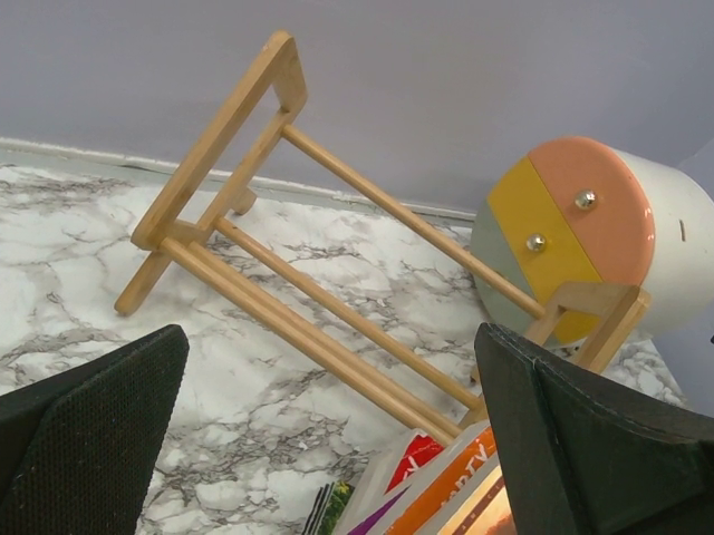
Which one is less deep in the scene, the point at 233,94 or the point at 143,178?
(A) the point at 143,178
(B) the point at 233,94
(B) the point at 233,94
camera to the point at 52,281 distance pls
(A) 256mm
(B) 153mm
(C) 428mm
(C) 428mm
Answer this for the image: the point at 653,490 closer to the camera than the point at 586,35?
(A) Yes
(B) No
(A) Yes
How far away does the point at 67,414 sit from the point where this was shot?
(A) 85mm
(B) 48mm
(A) 85mm
